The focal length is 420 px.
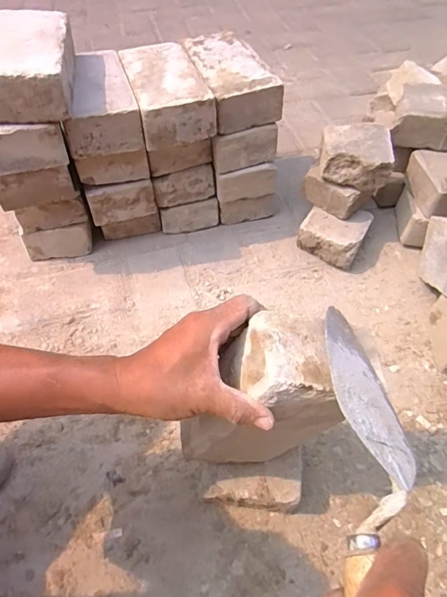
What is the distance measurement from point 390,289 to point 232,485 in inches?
16.98

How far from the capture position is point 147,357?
310mm

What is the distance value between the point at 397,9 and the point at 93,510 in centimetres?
163.5

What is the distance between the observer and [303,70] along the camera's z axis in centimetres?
111.9

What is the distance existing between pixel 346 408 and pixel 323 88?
3.364 ft

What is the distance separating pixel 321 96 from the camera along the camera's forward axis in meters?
1.044

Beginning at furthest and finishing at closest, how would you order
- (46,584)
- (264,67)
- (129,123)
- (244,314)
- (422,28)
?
(422,28) > (264,67) > (129,123) > (46,584) > (244,314)

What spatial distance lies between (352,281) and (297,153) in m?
0.351

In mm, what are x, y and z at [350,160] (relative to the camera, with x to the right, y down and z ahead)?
(196, -211, 641)

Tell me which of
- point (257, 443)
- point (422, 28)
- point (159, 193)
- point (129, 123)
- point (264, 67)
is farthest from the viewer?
point (422, 28)

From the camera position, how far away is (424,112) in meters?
0.663

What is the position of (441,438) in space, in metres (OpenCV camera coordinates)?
(0.288, 0.185, 0.552)

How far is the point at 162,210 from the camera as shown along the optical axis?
72.0cm

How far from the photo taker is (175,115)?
1.872 feet

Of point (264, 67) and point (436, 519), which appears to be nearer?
point (436, 519)

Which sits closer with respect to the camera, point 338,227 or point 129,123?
point 129,123

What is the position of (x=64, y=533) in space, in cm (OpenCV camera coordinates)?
(-18.5, 27.2, 48.4)

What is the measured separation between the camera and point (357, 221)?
710 mm

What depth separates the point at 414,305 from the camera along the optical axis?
0.685 meters

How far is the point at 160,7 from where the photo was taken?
134.7cm

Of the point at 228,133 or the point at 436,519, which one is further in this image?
the point at 228,133

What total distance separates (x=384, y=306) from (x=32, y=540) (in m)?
0.589

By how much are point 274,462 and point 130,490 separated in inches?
7.22
